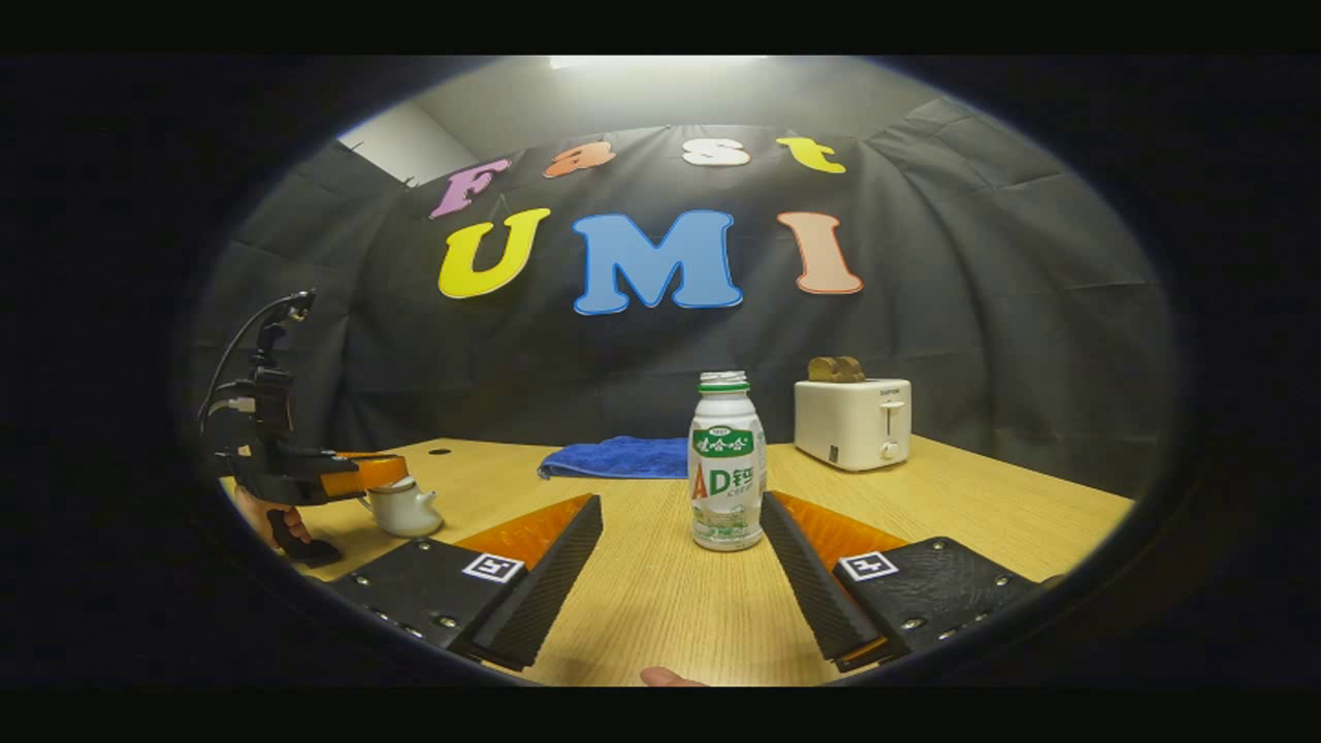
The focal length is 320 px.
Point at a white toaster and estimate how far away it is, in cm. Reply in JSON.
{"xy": [850, 414], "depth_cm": 39.2}
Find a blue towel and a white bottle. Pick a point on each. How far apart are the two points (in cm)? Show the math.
Blue towel: pixel (625, 457), depth ≈ 48.7 cm
White bottle: pixel (727, 437), depth ≈ 22.6 cm
Difference in the image plane ≈ 12.9 cm
Depth difference = 48.7 - 22.6 = 26.1 cm
Straight-line distance = √(difference in the image plane² + depth difference²) = √(12.9² + 26.1²) = 29.1 cm
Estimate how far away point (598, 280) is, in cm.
61.0
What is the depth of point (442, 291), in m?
0.554
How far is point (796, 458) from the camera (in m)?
0.512
